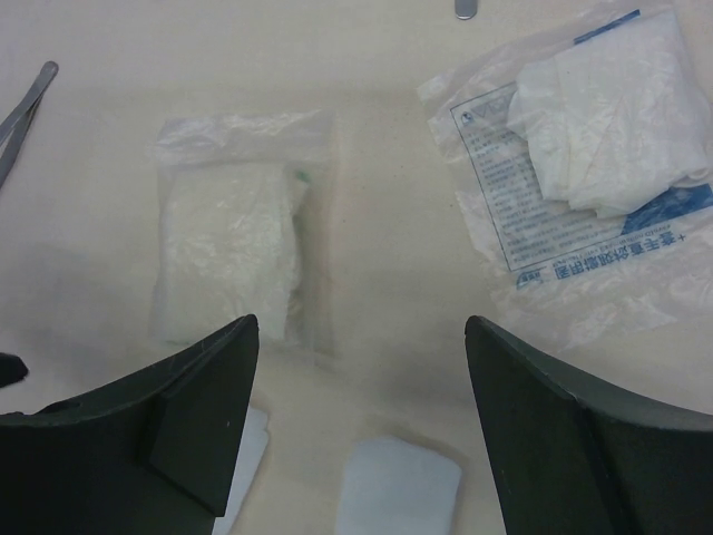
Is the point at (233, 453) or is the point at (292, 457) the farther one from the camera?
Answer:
The point at (292, 457)
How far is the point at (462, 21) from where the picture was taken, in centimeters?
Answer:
Approx. 19.7 cm
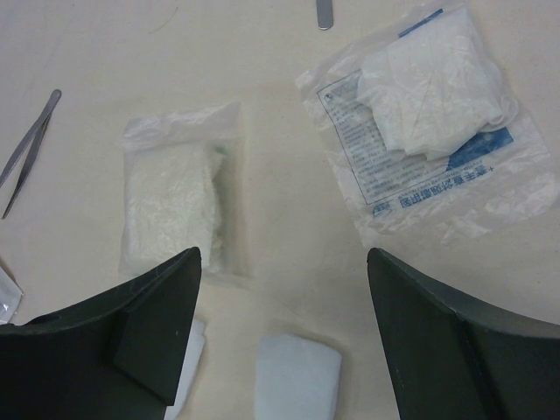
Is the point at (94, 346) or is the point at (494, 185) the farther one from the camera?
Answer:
The point at (494, 185)
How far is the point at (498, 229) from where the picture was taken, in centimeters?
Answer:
Approx. 17.4 cm
